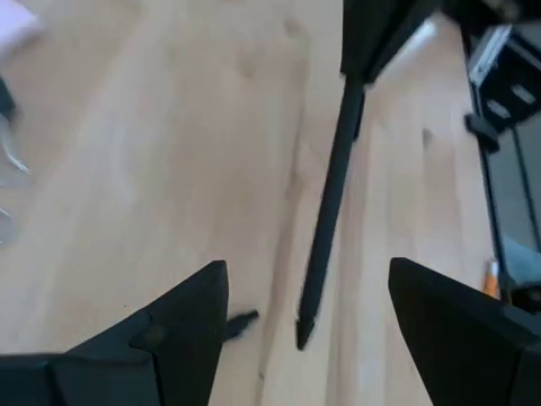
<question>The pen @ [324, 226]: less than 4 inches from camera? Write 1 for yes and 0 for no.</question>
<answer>0</answer>
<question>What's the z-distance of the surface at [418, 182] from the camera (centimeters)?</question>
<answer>33.9 centimeters</answer>
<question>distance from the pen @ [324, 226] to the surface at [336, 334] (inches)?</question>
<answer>4.1 inches</answer>
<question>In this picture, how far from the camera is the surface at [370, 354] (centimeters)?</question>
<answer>24.3 centimeters</answer>
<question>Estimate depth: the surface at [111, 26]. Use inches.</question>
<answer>9.8 inches</answer>
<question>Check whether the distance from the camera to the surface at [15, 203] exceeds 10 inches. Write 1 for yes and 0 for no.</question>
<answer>0</answer>
